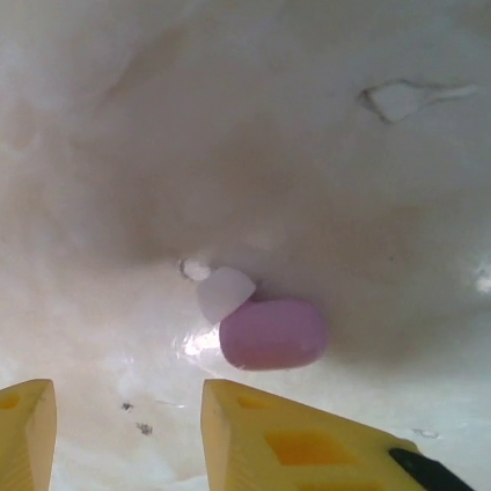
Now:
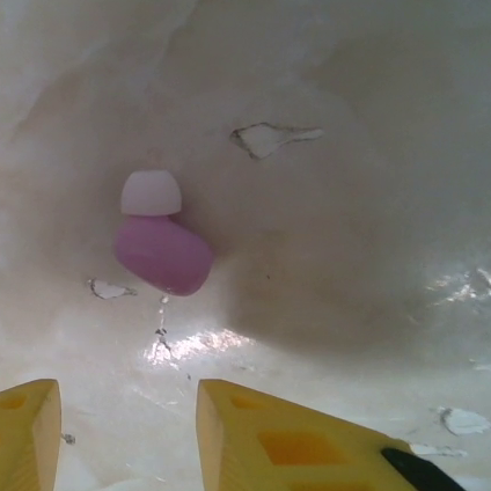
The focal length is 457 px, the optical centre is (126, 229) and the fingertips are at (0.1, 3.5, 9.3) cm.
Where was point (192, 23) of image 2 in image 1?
out of view
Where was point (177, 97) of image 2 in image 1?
[296, 54]
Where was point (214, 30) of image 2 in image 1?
out of view
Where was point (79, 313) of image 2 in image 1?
[165, 296]
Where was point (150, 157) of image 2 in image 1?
[259, 122]
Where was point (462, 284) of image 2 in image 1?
out of view
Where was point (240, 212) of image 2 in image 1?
[363, 185]
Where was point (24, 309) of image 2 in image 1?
[104, 291]
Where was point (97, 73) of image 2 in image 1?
[202, 29]
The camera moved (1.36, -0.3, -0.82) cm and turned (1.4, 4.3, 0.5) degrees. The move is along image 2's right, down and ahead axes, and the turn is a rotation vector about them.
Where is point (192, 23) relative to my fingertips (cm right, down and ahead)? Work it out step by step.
In image 1: out of view, so can't triangulate
Depth by eye ≈ 8.7 cm
Right of the camera = (x − centre x) × depth ÷ focal length = (192 − 126) × 8.7 ÷ 457 = 1.3 cm
Down from the camera = (y − centre y) × depth ÷ focal length = (23 − 229) × 8.7 ÷ 457 = -3.9 cm
Offset = (right, down, depth) − fingertips = (1.3, -3.9, 8.7) − (0.1, 3.5, 9.3) = (1.2, -7.4, -0.6) cm
Would closing now pinch that exact spot? no
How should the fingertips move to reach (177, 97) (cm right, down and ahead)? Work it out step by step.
In image 1: (296, 54)
Lens distortion: small
Corrected for the turn = (296, 54) rotated by (-1.4, -4.3, -0.5) degrees = (255, 69)
Shift in x = 255 − 177 = 78 px
Pixels from centre = 255 − 126 = 129 px
Depth = (focal length × move right − pixels from centre × move ahead) ÷ shift = (457 × 1.36 − 129 × (-0.82)) ÷ 78 = (621.52 − (-105.78)) ÷ 78 = 727.3 ÷ 78 = 9.3 cm
Right of the camera = (x − centre x) × depth ÷ focal length = (177 − 126) × 9.3 ÷ 457 = 1.0 cm
Down from the camera = (y − centre y) × depth ÷ focal length = (97 − 229) × 9.3 ÷ 457 = -2.7 cm
Offset = (right, down, depth) − fingertips = (1.0, -2.7, 9.3) − (0.1, 3.5, 9.3) = (0.9, -6.2, 0.0) cm
Would closing now pinch that exact spot? no
